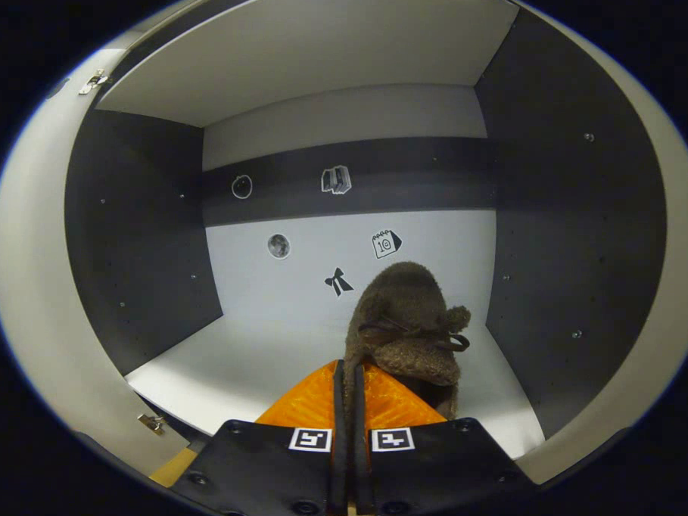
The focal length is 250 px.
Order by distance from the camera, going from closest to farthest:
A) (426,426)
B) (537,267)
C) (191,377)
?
(426,426)
(537,267)
(191,377)

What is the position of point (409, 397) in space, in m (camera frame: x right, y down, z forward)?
(0.030, 0.073, 0.092)

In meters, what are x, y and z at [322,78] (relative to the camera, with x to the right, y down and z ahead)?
(-0.034, -0.295, 0.257)

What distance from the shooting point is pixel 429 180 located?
0.991ft

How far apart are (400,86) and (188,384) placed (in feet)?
1.849

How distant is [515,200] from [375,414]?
0.912ft

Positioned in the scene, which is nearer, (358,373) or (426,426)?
(426,426)

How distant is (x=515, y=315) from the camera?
0.231m

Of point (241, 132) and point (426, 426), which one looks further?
point (241, 132)

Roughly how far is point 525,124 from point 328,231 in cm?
30.5

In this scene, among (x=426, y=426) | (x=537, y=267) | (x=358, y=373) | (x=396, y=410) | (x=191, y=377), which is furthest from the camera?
(x=191, y=377)

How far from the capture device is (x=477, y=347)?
0.276m

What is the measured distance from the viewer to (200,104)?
26.1cm

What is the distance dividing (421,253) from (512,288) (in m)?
0.140

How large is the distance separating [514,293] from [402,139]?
0.276 m

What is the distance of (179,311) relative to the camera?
330 mm

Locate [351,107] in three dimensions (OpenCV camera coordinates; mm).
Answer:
(10, -256, 299)

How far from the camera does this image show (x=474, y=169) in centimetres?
28.2

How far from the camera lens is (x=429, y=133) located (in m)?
0.284

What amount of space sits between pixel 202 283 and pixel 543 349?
51.5 centimetres

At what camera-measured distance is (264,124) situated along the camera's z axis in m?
0.333

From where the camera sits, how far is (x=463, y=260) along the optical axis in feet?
1.044
